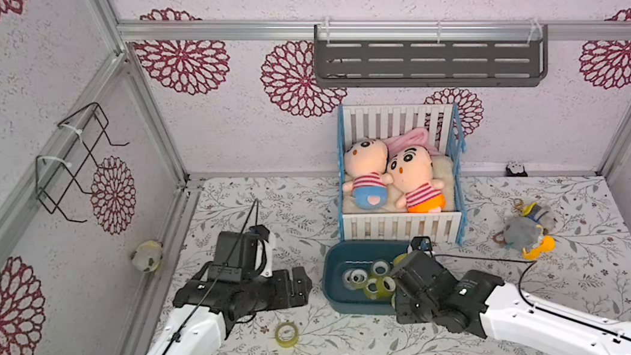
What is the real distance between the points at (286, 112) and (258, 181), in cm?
21.4
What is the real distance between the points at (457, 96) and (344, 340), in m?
0.645
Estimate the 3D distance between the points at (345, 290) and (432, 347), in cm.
22.9
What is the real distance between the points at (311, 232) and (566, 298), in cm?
61.6
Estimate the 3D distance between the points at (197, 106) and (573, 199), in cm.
99.8
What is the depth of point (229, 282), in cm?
64.7
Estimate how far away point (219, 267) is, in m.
0.650
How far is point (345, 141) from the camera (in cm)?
118.3
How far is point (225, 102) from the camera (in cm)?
110.9
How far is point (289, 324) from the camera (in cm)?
95.6
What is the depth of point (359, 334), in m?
0.945
